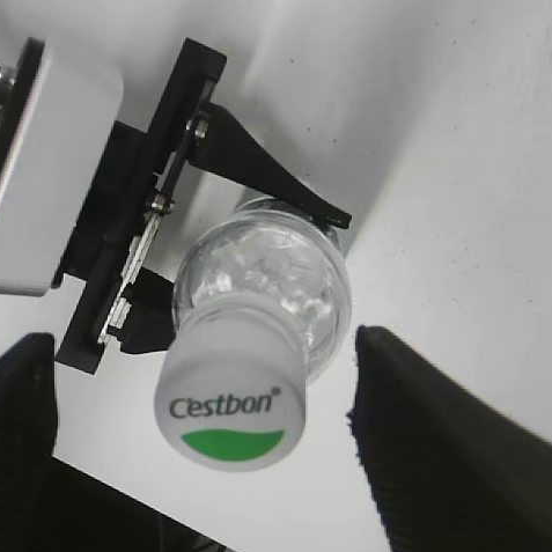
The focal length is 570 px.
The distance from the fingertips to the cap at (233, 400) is 10mm.
